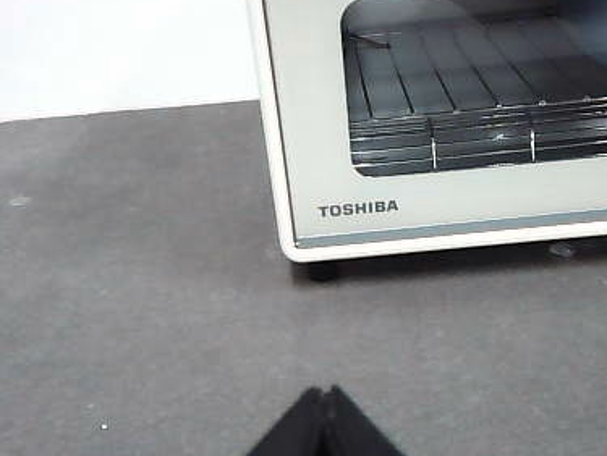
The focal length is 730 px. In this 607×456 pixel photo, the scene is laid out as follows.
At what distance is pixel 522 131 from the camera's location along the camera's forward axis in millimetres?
364

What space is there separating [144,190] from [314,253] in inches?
8.92

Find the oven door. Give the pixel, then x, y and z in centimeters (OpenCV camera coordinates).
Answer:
(536, 181), at (11.9, -2.4, 37.5)

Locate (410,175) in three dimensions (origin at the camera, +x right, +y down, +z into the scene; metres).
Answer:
(0.054, -0.027, 0.374)

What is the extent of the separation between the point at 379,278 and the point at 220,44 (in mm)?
393

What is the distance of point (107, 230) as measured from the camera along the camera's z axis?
520 mm

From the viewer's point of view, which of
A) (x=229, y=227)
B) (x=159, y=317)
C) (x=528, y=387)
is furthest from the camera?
(x=229, y=227)

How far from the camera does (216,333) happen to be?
1.282 ft

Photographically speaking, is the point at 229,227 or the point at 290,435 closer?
the point at 290,435

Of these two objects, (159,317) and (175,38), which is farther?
(175,38)

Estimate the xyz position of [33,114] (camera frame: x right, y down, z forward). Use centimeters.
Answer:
(-27.6, -11.6, 76.8)

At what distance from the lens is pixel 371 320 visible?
0.39 metres

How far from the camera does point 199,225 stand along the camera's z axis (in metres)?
0.51

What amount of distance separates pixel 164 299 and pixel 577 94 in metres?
0.25

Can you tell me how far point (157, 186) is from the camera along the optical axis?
58.0 centimetres

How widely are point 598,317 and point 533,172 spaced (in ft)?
0.26

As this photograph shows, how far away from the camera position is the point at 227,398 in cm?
34.1

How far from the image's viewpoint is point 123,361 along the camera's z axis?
37.7cm
